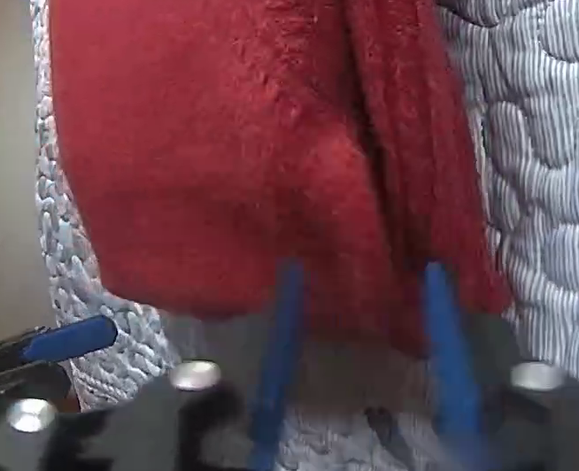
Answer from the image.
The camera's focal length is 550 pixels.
Along the viewing direction, how far away is the point at <7, 82>? Use a full sentence.
The distance between the lens and the point at <7, 82> is 2.055 m.
Roughly how far is the point at <514, 403> from the point at <497, 377> in the actual scene? Use a full sentence.
The 3D distance between the point at <514, 403> and the point at <497, 377> comes to 0.007 m.
Would you say the point at <28, 62> sits under 0.9 m away from the camera? Return a boolean.
False
